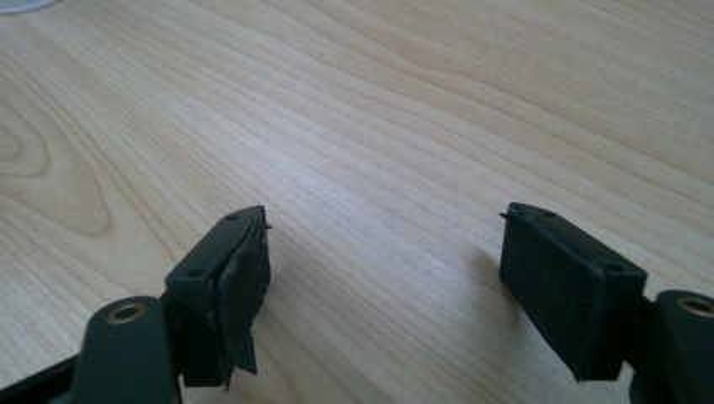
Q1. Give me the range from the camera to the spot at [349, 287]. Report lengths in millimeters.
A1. The spot at [349, 287] sits about 108 mm away.

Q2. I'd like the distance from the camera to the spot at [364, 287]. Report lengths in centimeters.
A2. It's roughly 10.8 cm from the lens.

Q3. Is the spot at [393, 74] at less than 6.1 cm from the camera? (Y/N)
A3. N.

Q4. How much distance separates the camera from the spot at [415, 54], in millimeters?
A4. Maybe 157 mm.

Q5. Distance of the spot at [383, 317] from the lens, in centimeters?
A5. Its depth is about 10.4 cm.

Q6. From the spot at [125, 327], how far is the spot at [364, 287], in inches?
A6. It's about 2.6 in.

